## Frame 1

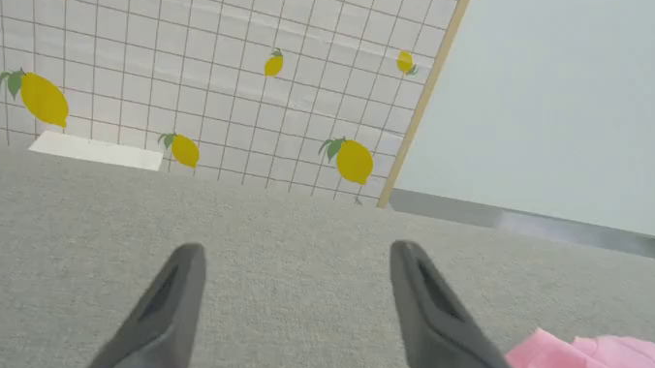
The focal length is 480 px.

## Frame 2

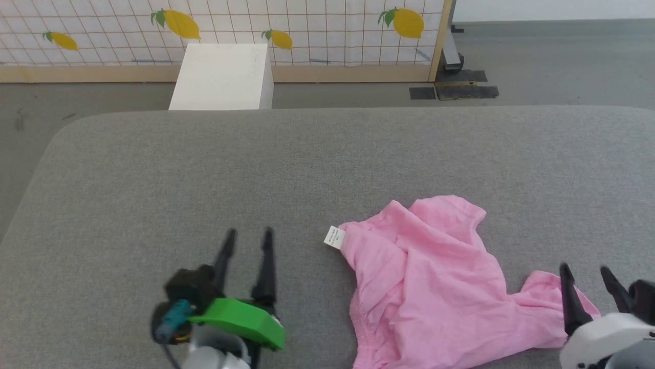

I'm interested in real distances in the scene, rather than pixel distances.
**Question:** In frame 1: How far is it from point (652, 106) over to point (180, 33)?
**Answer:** approximately 1143 mm

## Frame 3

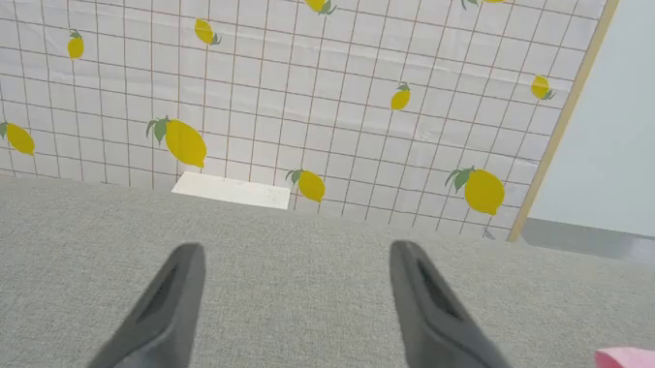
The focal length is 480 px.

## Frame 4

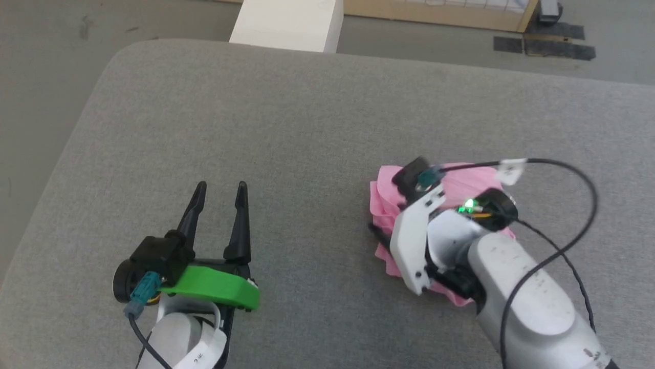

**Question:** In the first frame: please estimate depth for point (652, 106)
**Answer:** approximately 1245 mm

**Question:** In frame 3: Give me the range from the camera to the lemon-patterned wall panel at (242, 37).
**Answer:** approximately 824 mm

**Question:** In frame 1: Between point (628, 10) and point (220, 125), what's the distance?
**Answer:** approximately 924 mm

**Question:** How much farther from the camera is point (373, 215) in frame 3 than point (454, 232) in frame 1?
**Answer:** 508 mm

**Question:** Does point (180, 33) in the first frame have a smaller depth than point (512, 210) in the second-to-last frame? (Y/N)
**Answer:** Y

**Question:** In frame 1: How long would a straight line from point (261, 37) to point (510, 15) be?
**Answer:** approximately 567 mm

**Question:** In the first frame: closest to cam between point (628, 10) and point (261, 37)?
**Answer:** point (261, 37)

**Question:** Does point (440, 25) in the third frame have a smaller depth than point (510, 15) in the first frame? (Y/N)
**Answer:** Y

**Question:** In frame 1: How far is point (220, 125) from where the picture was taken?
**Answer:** approximately 886 mm

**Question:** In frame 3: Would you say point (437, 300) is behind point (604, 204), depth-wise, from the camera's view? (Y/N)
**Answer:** N

